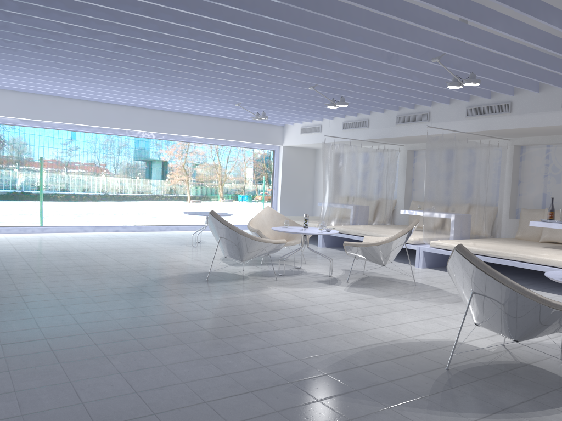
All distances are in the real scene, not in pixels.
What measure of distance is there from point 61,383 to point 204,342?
950mm

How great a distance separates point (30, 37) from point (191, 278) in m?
3.13

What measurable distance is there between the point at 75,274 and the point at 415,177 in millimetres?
6747

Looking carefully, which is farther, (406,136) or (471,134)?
(406,136)

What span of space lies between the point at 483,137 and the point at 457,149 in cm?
119

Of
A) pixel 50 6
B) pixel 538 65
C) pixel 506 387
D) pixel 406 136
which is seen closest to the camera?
pixel 506 387

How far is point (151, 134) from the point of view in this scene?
9778 mm

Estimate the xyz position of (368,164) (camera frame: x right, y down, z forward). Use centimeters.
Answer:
(165, -87, 919)

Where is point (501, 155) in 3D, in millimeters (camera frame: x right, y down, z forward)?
(3516, -871, 7767)

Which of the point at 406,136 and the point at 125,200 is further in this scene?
the point at 125,200

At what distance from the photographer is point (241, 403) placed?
2.33m

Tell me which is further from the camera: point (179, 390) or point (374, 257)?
point (374, 257)

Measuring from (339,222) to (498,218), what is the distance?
104 inches

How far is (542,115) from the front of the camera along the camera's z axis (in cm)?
643

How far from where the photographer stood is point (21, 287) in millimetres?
4501

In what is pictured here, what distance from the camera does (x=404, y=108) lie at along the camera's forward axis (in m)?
8.38

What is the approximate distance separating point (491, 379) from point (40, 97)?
27.5 ft

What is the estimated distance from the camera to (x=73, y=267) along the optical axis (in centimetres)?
563

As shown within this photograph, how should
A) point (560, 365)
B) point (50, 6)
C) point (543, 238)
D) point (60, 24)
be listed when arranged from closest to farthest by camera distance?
point (560, 365), point (50, 6), point (60, 24), point (543, 238)

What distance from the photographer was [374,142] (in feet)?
30.2

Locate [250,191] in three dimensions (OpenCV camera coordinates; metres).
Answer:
(-0.82, -0.52, 13.07)

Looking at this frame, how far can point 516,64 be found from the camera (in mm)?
5525

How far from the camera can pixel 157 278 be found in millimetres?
5200
